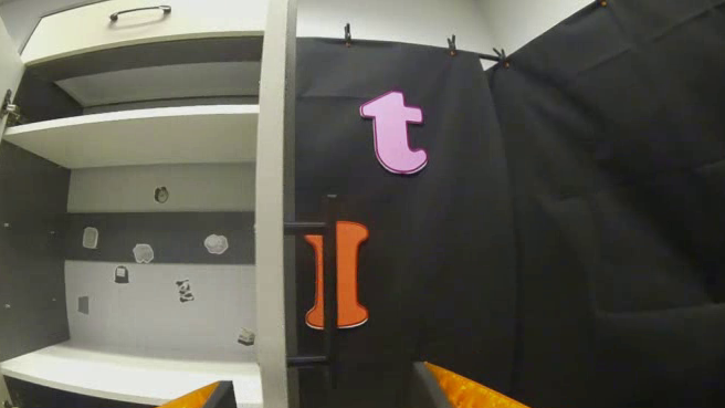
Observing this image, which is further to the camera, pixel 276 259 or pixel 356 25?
pixel 356 25

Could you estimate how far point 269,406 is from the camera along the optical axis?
175mm

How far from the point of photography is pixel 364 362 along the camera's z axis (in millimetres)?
852

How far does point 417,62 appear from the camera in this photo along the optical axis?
1.074 m

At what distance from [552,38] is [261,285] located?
1183 millimetres

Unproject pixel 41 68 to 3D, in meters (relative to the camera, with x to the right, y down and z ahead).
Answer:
(-0.576, -0.313, 0.406)

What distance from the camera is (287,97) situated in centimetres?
45.7

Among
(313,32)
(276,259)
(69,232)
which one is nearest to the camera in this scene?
(276,259)

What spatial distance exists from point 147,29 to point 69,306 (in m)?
0.688

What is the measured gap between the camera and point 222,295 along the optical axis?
663mm

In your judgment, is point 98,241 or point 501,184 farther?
point 501,184

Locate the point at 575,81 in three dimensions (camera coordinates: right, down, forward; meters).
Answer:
(0.618, -0.403, 0.828)

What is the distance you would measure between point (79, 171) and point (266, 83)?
2.393ft

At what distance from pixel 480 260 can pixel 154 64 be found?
93.7 cm

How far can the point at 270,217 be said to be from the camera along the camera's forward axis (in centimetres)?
19.6

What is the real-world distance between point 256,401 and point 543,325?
782 millimetres

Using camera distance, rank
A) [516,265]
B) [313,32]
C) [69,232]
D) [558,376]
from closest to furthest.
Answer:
[69,232]
[558,376]
[516,265]
[313,32]

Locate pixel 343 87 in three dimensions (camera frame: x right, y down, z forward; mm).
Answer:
(-49, -392, 1003)

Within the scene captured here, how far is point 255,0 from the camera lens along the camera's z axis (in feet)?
1.658

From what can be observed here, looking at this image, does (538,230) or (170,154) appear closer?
(170,154)

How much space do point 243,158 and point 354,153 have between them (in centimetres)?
35.2

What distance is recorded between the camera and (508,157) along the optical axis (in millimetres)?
1018

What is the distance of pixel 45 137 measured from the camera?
40.1 cm
